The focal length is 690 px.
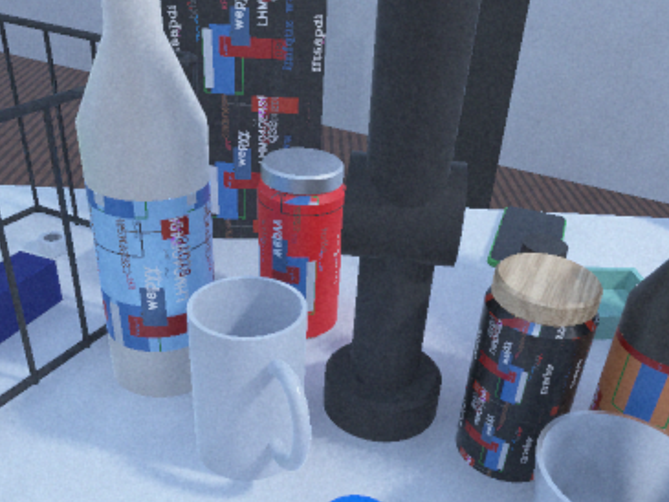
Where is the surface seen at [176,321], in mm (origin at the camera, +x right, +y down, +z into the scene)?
(-105, 48, 464)

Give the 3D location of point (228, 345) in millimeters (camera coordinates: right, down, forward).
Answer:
(-57, 52, 376)

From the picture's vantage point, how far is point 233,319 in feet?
1.45

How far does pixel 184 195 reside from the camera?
430 millimetres

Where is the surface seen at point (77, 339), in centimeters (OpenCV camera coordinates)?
(-19.9, 7.0, 54.5)

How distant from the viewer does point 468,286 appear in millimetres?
652

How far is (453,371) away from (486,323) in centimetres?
14.6

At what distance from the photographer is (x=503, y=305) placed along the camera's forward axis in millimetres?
385

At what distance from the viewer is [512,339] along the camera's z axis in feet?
1.25

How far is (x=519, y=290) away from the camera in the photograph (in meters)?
0.38

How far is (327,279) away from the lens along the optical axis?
537mm

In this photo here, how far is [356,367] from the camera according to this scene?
1.507 ft

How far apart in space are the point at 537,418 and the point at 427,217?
13.7cm

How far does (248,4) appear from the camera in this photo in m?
0.61
